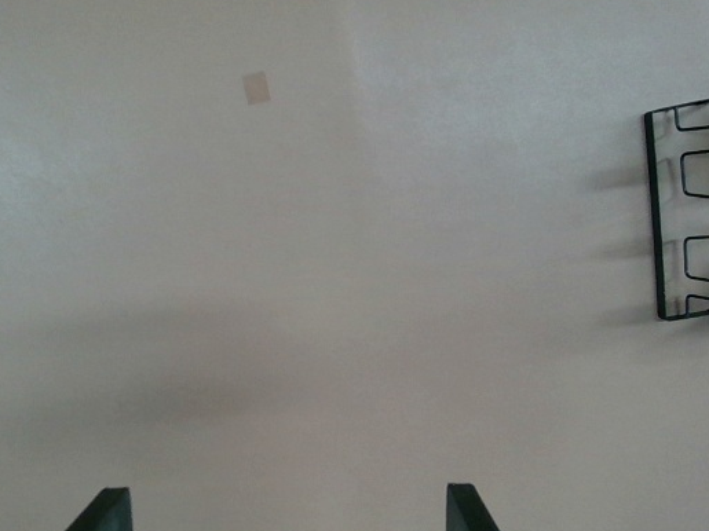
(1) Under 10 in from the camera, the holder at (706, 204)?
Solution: no
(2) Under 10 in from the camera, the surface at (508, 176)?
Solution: no
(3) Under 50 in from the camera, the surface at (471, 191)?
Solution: yes
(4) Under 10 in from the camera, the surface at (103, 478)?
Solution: no
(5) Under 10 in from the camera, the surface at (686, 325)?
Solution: no
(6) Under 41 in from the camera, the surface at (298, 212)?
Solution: yes
